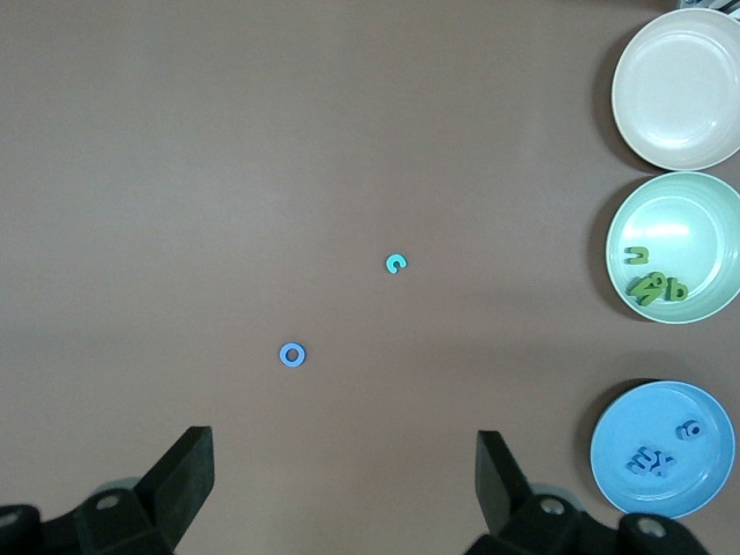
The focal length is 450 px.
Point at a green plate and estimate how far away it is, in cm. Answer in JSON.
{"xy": [674, 230], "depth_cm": 59.3}
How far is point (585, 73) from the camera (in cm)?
57.7
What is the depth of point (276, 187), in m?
0.583
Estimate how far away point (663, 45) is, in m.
0.569
